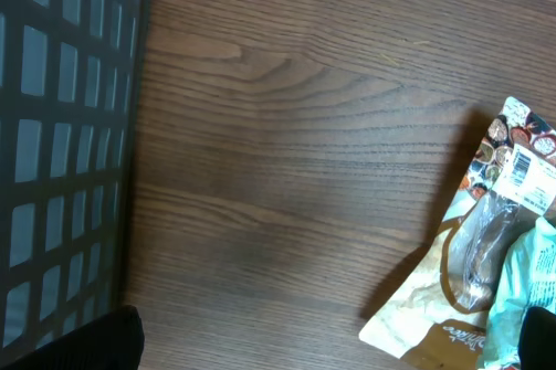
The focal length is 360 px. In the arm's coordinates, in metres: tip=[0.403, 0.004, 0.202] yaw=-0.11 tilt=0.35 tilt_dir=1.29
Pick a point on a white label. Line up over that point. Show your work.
White label: at (527, 181)
Going straight down, the gripper lands at: (310, 212)
Gap right in the picture ≈ 0.163 m
Gap up in the picture ≈ 0.029 m
Picture right, in the arm's axes = (cos(yaw), sin(yaw)) = (cos(-0.11), sin(-0.11)) = (0.994, -0.110)
Picture up, in the arm's axes = (-sin(yaw), cos(yaw)) = (0.110, 0.994)
Move = gap right · picture right + gap up · picture up = 0.163 · (0.994, -0.110) + 0.029 · (0.110, 0.994) = (0.165, 0.011) m
Target = tip + move = (0.403, 0.004) + (0.165, 0.011) = (0.568, 0.015) m
Length of the move = √(0.165² + 0.011²) = 0.165 m
Lined up before the move (within 0.02 m)? 0.165 ≥ 0.02, so no
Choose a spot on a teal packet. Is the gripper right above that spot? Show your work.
Teal packet: at (542, 254)
Going straight down, the gripper lands at: (310, 212)
Gap right in the picture ≈ 0.170 m
Gap up in the picture ≈ -0.024 m
Picture right, in the arm's axes = (cos(yaw), sin(yaw)) = (cos(-0.11), sin(-0.11)) = (0.994, -0.110)
Picture up, in the arm's axes = (-sin(yaw), cos(yaw)) = (0.110, 0.994)
Move = gap right · picture right + gap up · picture up = 0.170 · (0.994, -0.110) + (-0.024) · (0.110, 0.994) = (0.166, -0.043) m
Target = tip + move = (0.403, 0.004) + (0.166, -0.043) = (0.569, -0.039) m
Length of the move = √(0.166² + (-0.043)²) = 0.171 m
Lined up (within 0.02 m)? 0.171 ≥ 0.02, so no
